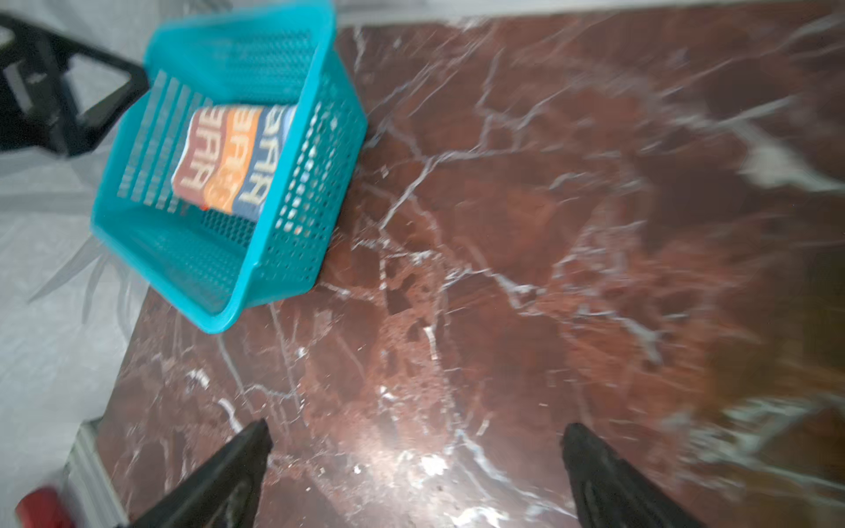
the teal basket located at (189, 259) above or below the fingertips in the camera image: Above.
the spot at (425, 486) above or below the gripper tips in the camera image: Below.
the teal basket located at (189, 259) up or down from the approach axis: Down.
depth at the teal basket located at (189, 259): 340 millimetres.
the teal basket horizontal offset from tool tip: 250 millimetres to the left.
